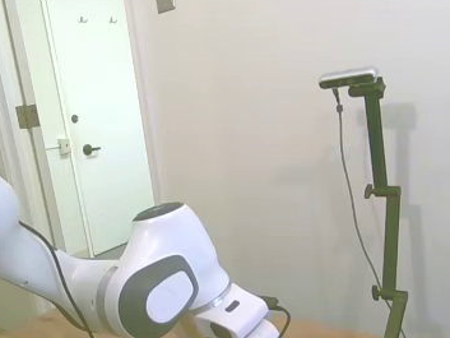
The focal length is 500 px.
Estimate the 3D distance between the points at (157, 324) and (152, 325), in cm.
0.6
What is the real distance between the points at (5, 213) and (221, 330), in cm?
29.7
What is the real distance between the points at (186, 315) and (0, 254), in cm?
25.4
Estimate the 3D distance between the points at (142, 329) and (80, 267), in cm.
13.7
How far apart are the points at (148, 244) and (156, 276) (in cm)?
4.6
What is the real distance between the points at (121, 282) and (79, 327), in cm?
13.6
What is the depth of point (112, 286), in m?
0.571
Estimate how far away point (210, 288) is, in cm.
63.6
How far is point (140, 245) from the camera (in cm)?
59.4
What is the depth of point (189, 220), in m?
0.620
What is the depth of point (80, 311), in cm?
62.5
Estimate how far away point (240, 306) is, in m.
0.632
